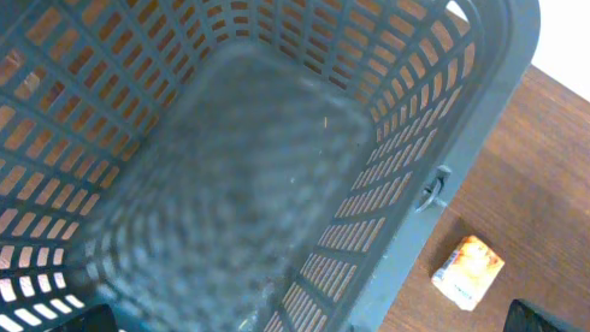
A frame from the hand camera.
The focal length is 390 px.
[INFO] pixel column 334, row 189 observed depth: 19 in
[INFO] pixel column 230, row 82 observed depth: 20 in
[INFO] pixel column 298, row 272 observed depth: 18 in
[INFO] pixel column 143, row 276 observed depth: 18 in
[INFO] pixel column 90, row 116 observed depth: 15 in
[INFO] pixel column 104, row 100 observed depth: 15 in
